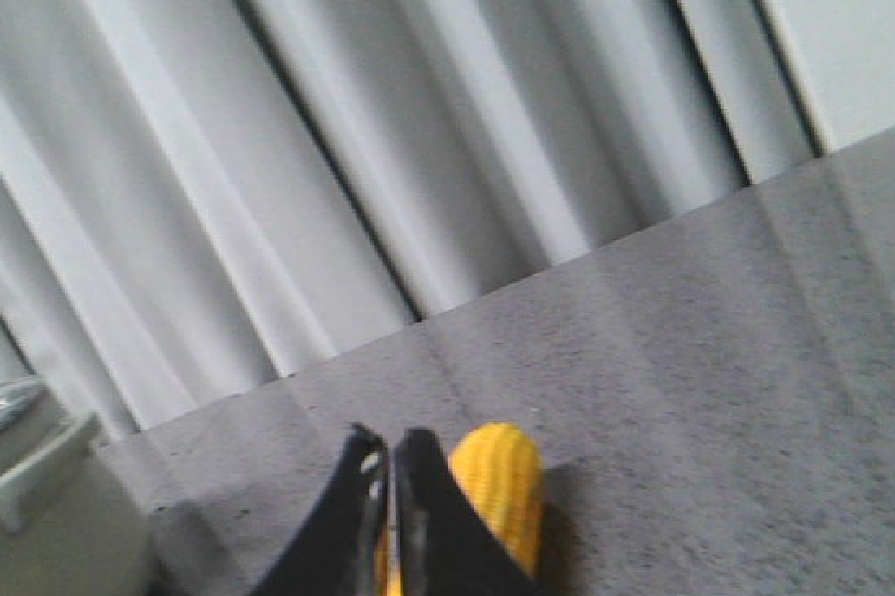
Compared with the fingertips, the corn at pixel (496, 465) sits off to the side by 49 millimeters to the right.
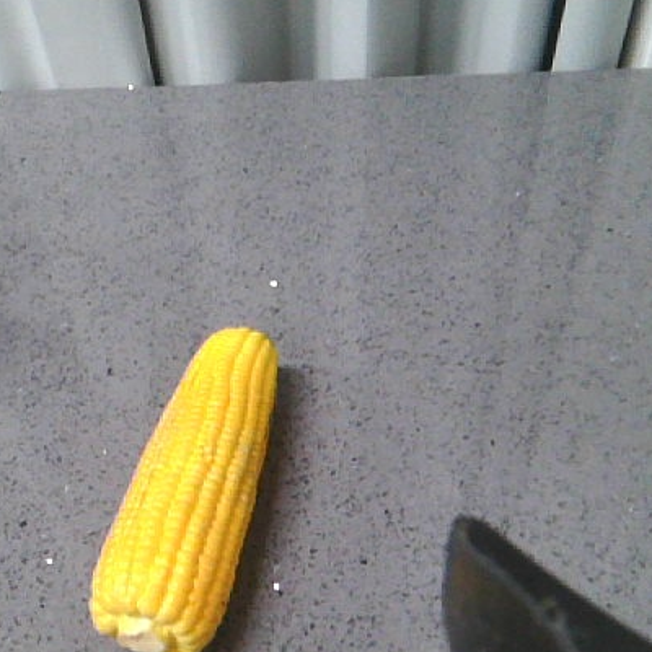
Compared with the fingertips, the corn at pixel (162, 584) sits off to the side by 15 millimeters to the left.
